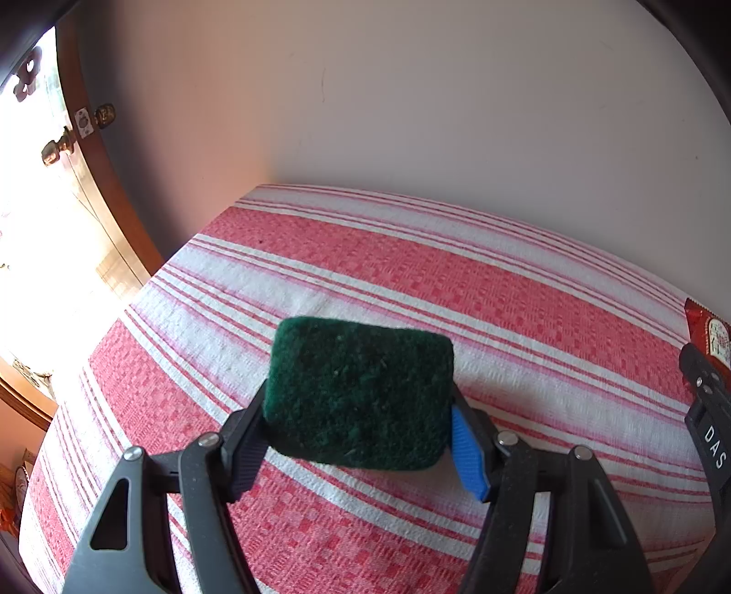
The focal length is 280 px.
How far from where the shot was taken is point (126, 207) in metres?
0.350

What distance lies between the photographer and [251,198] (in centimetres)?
30.1

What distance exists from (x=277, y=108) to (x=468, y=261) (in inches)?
10.35

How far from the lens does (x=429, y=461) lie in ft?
0.296

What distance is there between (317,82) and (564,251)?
0.286m

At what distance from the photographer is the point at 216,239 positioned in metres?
0.250

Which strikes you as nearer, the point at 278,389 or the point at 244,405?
the point at 278,389

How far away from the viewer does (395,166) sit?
0.255 meters

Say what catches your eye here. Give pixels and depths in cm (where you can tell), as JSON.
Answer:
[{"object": "brass knob", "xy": [57, 149]}, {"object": "red-and-white striped cloth", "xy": [411, 283], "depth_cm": 18.7}, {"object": "green scouring sponge", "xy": [361, 389], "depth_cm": 9.5}]

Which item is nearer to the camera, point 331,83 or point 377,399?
point 377,399

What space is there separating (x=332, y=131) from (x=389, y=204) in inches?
4.04

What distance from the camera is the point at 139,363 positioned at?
162mm

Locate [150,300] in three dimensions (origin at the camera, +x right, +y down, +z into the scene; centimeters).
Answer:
(-18.9, -1.0, 20.4)

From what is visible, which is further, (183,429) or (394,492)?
(183,429)

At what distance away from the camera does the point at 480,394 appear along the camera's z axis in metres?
0.133

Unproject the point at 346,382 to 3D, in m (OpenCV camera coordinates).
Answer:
(-0.004, 0.024, 0.095)

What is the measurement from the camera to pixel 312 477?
0.375 feet

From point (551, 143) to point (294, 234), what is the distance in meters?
0.244
